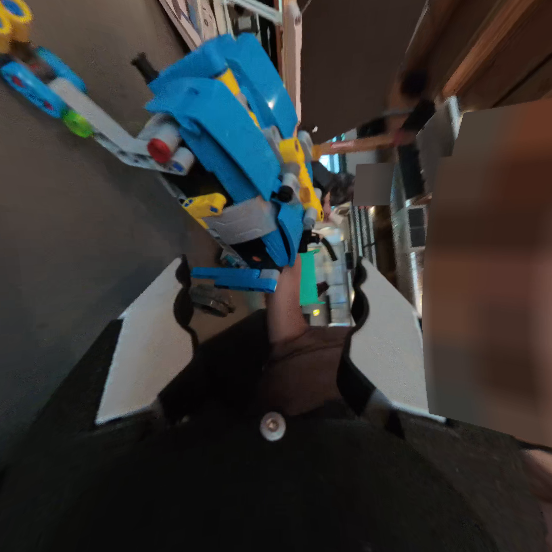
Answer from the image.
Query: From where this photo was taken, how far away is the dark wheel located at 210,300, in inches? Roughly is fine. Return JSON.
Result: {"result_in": 8}
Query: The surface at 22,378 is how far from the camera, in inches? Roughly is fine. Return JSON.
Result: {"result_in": 3}
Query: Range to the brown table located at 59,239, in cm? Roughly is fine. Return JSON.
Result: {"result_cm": 9}
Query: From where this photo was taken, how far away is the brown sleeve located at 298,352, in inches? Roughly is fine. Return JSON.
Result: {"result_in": 16}
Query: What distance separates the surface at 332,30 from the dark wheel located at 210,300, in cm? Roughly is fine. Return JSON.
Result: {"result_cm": 55}
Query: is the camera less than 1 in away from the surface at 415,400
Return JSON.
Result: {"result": false}
